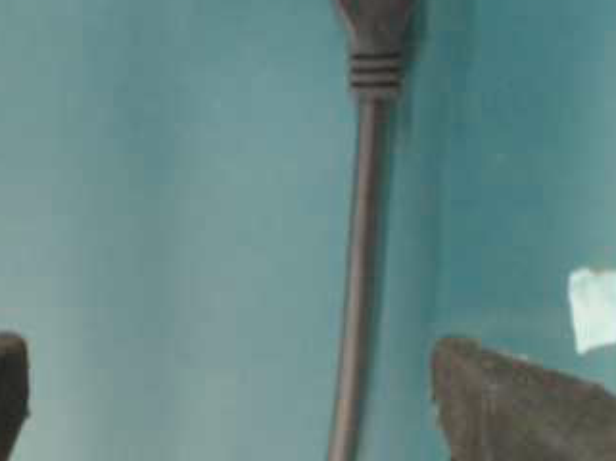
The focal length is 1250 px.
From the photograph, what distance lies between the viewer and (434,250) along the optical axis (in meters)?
0.245

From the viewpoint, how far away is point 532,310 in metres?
0.248

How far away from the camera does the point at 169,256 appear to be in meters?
0.244

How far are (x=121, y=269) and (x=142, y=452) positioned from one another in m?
0.040

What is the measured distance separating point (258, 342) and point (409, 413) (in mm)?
34

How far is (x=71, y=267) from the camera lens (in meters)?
0.245

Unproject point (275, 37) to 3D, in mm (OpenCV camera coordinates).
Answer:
(-6, -35, 234)

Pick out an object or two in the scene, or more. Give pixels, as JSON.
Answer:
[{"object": "USB cable", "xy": [357, 329]}]

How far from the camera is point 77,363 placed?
25.0 cm

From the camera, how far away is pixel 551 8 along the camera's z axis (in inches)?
9.17

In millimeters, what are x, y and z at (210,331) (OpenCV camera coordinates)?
(-20, 20, 249)

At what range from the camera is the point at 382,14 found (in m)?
0.223

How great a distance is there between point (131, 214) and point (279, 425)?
0.053 m

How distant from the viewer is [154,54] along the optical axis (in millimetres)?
234

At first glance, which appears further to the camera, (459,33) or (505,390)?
(459,33)

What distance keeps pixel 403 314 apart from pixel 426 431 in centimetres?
2.6

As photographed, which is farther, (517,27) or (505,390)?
(517,27)
